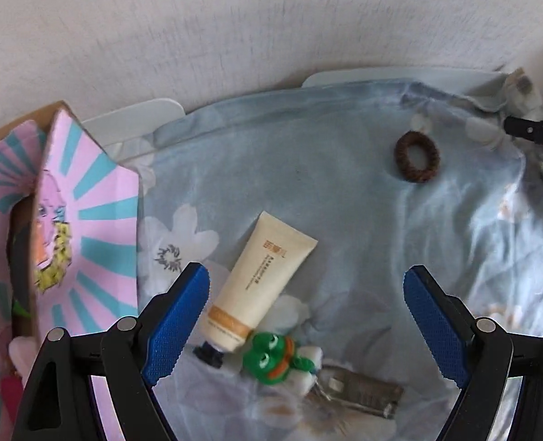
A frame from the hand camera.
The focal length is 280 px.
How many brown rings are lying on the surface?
There is one brown ring.
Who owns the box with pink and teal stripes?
Can't tell from the photo.
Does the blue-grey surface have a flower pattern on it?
Yes, pale flowers.
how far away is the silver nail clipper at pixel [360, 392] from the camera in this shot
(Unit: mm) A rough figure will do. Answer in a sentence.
In this image, the depth of the silver nail clipper at pixel [360, 392] is roughly 177 millimetres.
